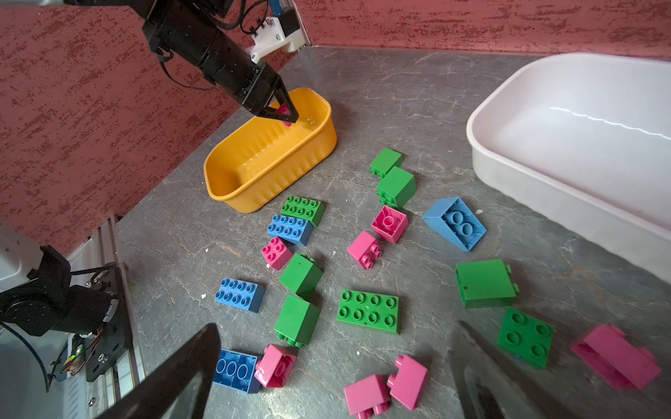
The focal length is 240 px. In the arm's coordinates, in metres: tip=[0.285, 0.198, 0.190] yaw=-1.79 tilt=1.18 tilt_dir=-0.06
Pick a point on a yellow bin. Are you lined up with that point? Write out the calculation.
Yellow bin: at (269, 153)
Going straight down, the gripper lands at: (392, 373)
Gap right in the picture ≈ -0.196 m
Gap up in the picture ≈ 0.369 m
Picture right, in the arm's axes = (cos(yaw), sin(yaw)) = (cos(-1.79), sin(-1.79)) = (-0.217, -0.976)
Picture up, in the arm's axes = (-sin(yaw), cos(yaw)) = (0.976, -0.217)
Move = gap right × picture right + gap up × picture up = -0.196 × (-0.217, -0.976) + 0.369 × (0.976, -0.217) = (0.403, 0.111) m
Goal = tip + move = (0.285, 0.198) + (0.403, 0.111) = (0.688, 0.309) m
Length of the move = √(0.403² + 0.111²) = 0.418 m
Lined up (within 0.02 m)? 0.418 ≥ 0.02, so no
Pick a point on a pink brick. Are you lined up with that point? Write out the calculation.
Pink brick: at (597, 344)
Going straight down, the gripper lands at: (392, 373)
Gap right in the picture ≈ 0.147 m
Gap up in the picture ≈ 0.010 m
Picture right, in the arm's axes = (cos(yaw), sin(yaw)) = (cos(-1.79), sin(-1.79)) = (-0.217, -0.976)
Picture up, in the arm's axes = (-sin(yaw), cos(yaw)) = (0.976, -0.217)
Move = gap right × picture right + gap up × picture up = 0.147 × (-0.217, -0.976) + 0.010 × (0.976, -0.217) = (-0.022, -0.146) m
Goal = tip + move = (0.285, 0.198) + (-0.022, -0.146) = (0.263, 0.052) m
Length of the move = √((-0.022)² + (-0.146)²) = 0.148 m
Lined up (within 0.02 m)? 0.148 ≥ 0.02, so no
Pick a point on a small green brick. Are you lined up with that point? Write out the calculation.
Small green brick: at (299, 207)
Going straight down, the gripper lands at: (392, 373)
Gap right in the picture ≈ -0.108 m
Gap up in the picture ≈ 0.204 m
Picture right, in the arm's axes = (cos(yaw), sin(yaw)) = (cos(-1.79), sin(-1.79)) = (-0.217, -0.976)
Picture up, in the arm's axes = (-sin(yaw), cos(yaw)) = (0.976, -0.217)
Move = gap right × picture right + gap up × picture up = -0.108 × (-0.217, -0.976) + 0.204 × (0.976, -0.217) = (0.223, 0.061) m
Goal = tip + move = (0.285, 0.198) + (0.223, 0.061) = (0.508, 0.259) m
Length of the move = √(0.223² + 0.061²) = 0.231 m
Lined up (within 0.02 m)? 0.231 ≥ 0.02, so no
